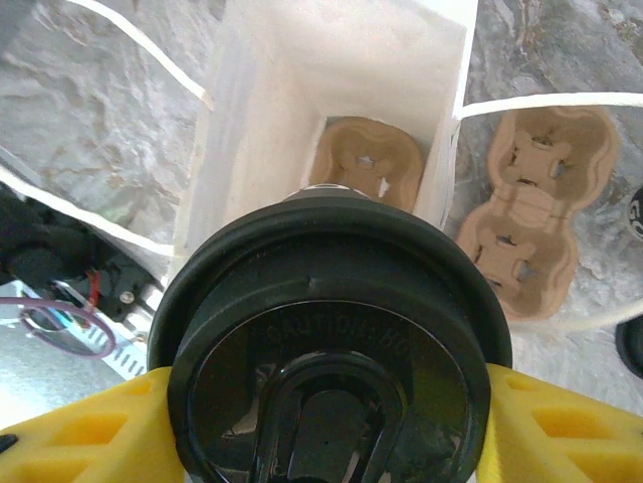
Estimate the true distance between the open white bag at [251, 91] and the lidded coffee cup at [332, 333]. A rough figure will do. approx. 0.20 metres
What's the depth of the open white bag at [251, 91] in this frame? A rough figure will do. approx. 0.24 metres
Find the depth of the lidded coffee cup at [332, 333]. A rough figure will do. approx. 0.07 metres
